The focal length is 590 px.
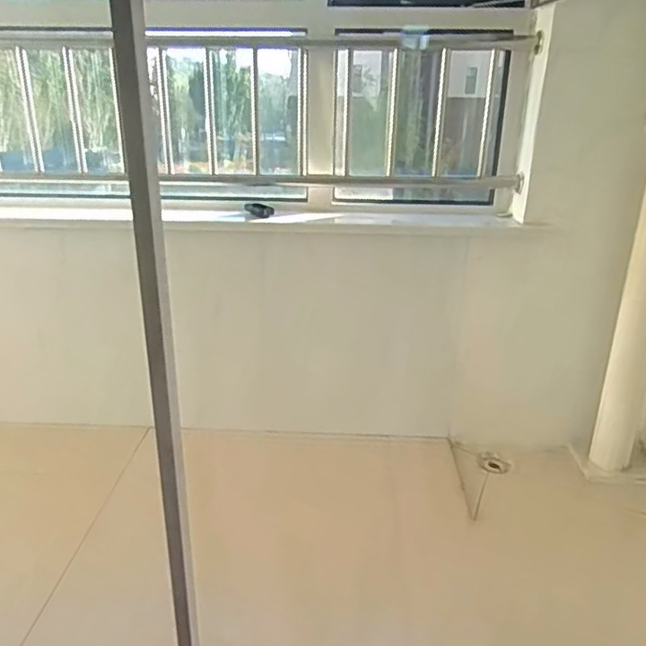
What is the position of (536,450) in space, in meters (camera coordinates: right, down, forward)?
(0.676, 0.404, 1.850)

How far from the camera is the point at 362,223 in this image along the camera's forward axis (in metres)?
1.807

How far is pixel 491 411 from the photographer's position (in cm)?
189.8

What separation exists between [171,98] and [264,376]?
87.2cm

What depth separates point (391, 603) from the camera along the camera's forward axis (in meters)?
1.394

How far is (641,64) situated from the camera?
141.9 centimetres

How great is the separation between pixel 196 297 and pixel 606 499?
132.8 cm

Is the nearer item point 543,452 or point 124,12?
point 124,12

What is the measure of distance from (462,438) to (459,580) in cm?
57.5

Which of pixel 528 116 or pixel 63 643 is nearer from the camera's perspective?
pixel 63 643

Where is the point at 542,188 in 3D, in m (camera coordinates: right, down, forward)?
(0.608, -0.372, 1.623)

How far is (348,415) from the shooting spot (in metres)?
1.976

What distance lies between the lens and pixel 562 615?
1.395 metres

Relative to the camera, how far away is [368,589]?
1.451 m

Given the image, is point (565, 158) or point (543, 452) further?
point (543, 452)

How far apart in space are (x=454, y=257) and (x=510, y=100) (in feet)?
1.540

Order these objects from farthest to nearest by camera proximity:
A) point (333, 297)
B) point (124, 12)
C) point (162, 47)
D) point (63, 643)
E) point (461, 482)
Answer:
point (333, 297), point (461, 482), point (162, 47), point (63, 643), point (124, 12)

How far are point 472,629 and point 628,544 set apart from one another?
53.6cm

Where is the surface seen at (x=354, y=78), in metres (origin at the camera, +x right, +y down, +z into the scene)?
(0.088, -0.679, 1.628)

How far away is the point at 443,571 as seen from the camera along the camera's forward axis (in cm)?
144.3

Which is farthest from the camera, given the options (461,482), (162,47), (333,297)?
(333,297)

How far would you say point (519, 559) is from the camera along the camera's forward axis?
1.487 meters

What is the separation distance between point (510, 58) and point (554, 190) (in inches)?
14.96
